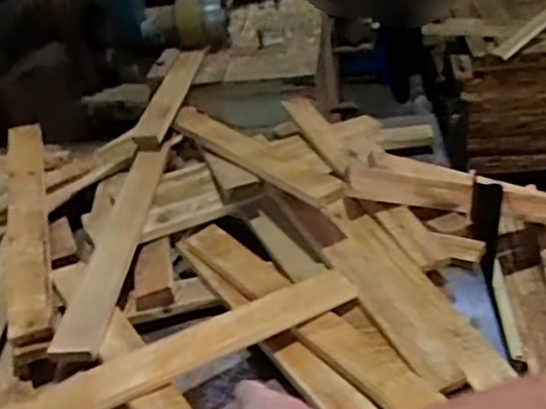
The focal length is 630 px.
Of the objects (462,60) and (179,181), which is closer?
(179,181)

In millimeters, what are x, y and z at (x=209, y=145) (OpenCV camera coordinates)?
(-112, -104, 1142)

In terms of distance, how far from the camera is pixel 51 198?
1.052 metres

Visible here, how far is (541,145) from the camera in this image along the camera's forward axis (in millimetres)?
2187

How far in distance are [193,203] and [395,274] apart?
0.360 meters

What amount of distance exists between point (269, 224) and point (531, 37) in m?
1.533

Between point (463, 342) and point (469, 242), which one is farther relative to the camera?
point (469, 242)

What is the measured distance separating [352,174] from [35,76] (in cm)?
122.0

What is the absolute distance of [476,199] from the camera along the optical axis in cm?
98.0

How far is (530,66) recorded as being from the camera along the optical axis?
2085 millimetres

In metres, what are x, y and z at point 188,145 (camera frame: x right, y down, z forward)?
(-0.169, -0.119, 1.308)

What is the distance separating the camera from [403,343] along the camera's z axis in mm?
744

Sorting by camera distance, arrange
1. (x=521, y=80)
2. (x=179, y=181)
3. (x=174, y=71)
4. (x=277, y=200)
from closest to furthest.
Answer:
1. (x=277, y=200)
2. (x=179, y=181)
3. (x=174, y=71)
4. (x=521, y=80)

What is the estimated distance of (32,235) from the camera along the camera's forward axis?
0.943 meters

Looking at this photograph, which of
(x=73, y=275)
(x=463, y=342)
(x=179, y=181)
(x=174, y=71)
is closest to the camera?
(x=463, y=342)

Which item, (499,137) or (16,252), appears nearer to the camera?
(16,252)

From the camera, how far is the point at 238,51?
5.166 ft

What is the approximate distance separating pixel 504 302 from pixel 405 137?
38.1 centimetres

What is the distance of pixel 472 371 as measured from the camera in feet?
2.330

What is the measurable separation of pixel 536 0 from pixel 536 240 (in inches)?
69.99

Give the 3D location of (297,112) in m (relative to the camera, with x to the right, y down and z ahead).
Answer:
(0.051, -0.184, 1.269)

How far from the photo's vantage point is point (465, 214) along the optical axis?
98.5 centimetres

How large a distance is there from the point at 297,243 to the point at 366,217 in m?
0.111
